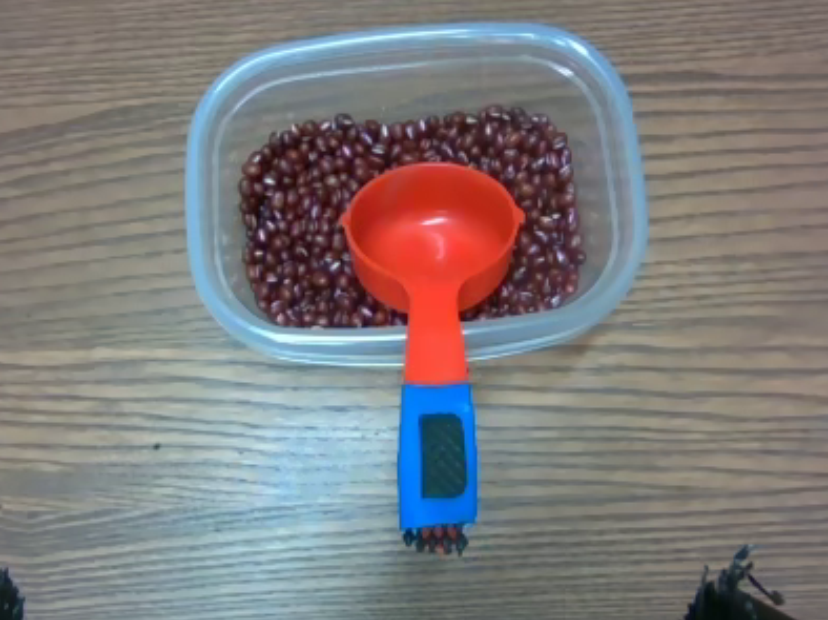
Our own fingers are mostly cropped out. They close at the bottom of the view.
1. If the gripper were to line up with the blue handle at pixel <436, 461>, would it shift left or right?
Right
2. If the gripper were to line up with the orange scoop at pixel <431, 221>, would it shift left or right?
Right
3. If the gripper were to line up with the bowl at pixel <412, 72>, would it shift left or right?
Right
4. tcp to the bowl at pixel <412, 72> along the approach axis, how far
0.206 m
5. Please tell me how far I should go up or down in the end effector's frame to center on the orange scoop at pixel <431, 221>.
0.007 m up
